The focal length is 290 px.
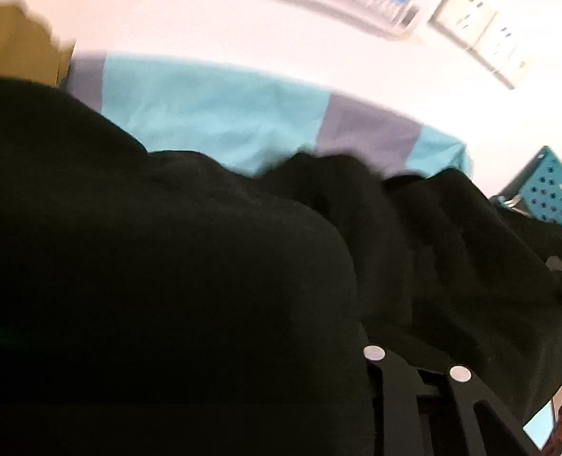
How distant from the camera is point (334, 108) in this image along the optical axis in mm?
337

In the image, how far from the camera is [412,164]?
1.415ft

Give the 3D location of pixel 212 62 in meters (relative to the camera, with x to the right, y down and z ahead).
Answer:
(-0.072, -0.177, 0.269)

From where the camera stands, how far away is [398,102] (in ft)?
1.199

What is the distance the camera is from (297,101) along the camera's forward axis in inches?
12.47

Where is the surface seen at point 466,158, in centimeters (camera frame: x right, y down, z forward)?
(35.4, -13.2, 46.3)

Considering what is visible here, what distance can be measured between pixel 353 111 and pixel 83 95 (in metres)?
0.320

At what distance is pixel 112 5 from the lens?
18.1cm

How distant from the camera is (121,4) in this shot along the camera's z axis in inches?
7.24

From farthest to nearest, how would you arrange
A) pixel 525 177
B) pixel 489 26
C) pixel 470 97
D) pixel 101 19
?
1. pixel 525 177
2. pixel 470 97
3. pixel 489 26
4. pixel 101 19

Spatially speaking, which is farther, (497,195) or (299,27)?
(497,195)

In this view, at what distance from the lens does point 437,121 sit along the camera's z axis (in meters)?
0.408

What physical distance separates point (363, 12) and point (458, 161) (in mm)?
344

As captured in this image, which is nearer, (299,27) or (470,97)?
(299,27)

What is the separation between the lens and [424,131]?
40.3 centimetres

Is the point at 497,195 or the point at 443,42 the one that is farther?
the point at 497,195

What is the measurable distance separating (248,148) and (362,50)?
7.30 inches

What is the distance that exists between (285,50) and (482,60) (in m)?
0.303

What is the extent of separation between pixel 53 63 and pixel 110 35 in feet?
0.390

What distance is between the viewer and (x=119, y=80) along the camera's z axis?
0.774 ft

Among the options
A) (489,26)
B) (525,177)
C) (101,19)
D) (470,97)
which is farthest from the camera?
(525,177)

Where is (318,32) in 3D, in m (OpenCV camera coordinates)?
(0.042, -0.211, 0.262)
